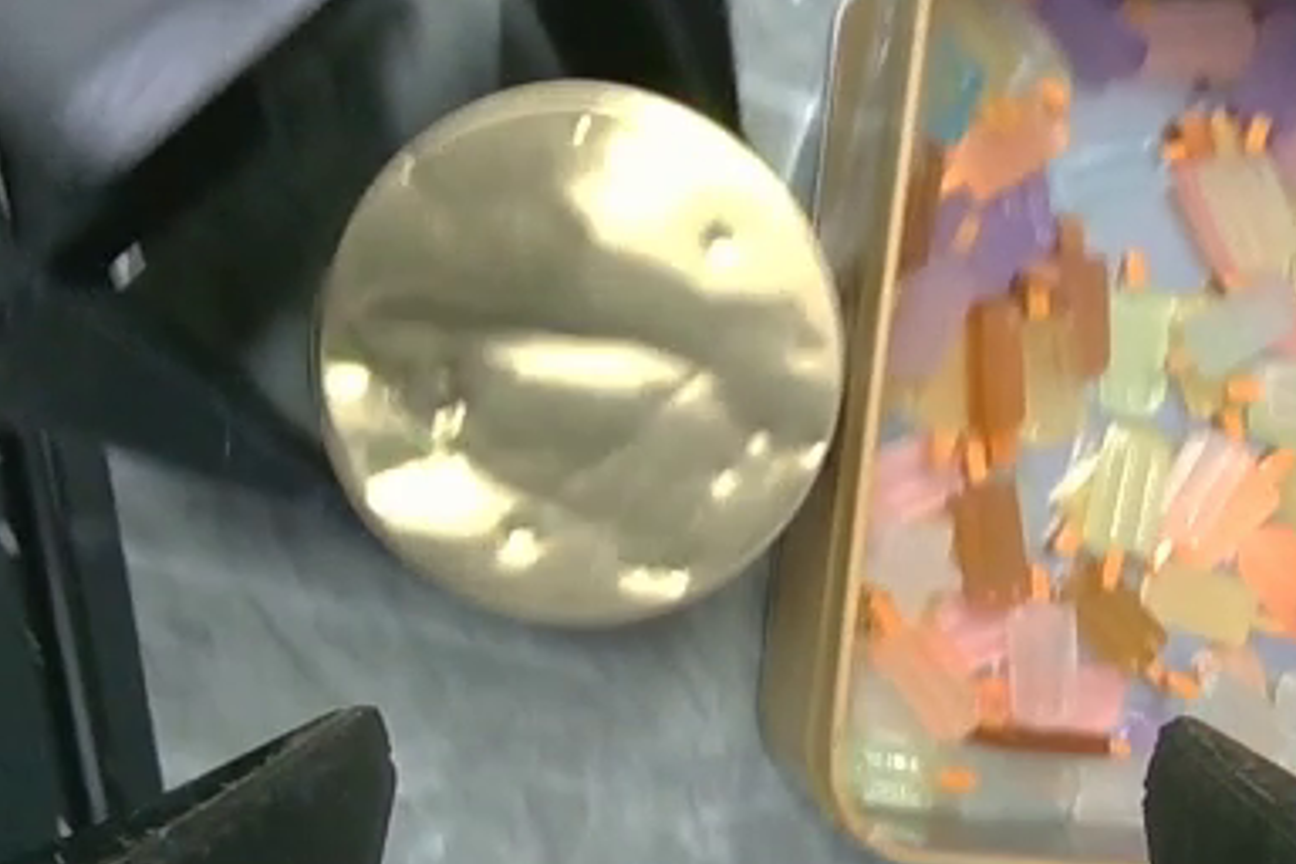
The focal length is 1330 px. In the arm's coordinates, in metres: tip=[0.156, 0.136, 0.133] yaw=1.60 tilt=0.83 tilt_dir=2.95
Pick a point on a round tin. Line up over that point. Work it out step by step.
Round tin: pixel (585, 349)
Spot straight below the gripper: (644, 629)
Offset right in the image ≈ -0.015 m
Offset up in the image ≈ 0.050 m
Image right, in the arm's axes = (cos(yaw), sin(yaw)) = (cos(1.60), sin(1.60)) = (-0.029, 1.000)
Image up, in the arm's axes = (-sin(yaw), cos(yaw)) = (-1.000, -0.029)
Move = offset right × image right + offset up × image up = -0.015 × (-0.029, 1.000) + 0.050 × (-1.000, -0.029) = (-0.050, -0.016) m
New position = tip + move = (0.156, 0.136) + (-0.050, -0.016) = (0.106, 0.120) m
Distance to move = √((-0.050)² + (-0.016)²) = 0.052 m
Already lined up (within 0.02 m)? 0.052 ≥ 0.02, so no
